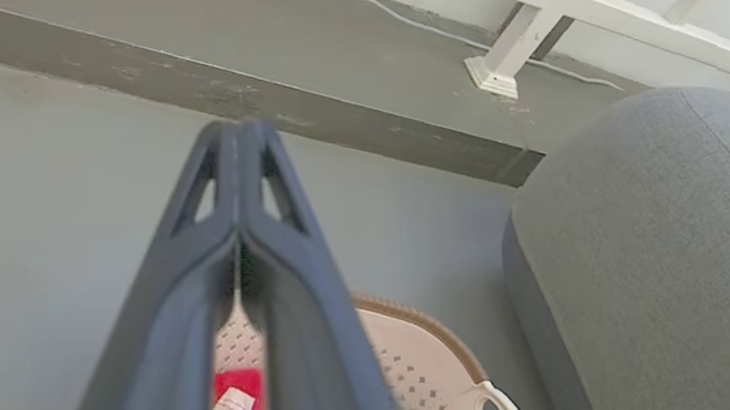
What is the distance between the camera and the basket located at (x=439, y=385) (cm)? 55 cm.
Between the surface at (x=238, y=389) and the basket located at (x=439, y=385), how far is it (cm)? 16 cm.
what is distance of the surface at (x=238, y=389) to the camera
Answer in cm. 50 cm.
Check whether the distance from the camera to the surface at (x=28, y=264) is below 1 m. Yes.
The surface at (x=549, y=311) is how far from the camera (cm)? 68 cm.
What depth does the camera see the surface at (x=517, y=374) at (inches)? 29 in.
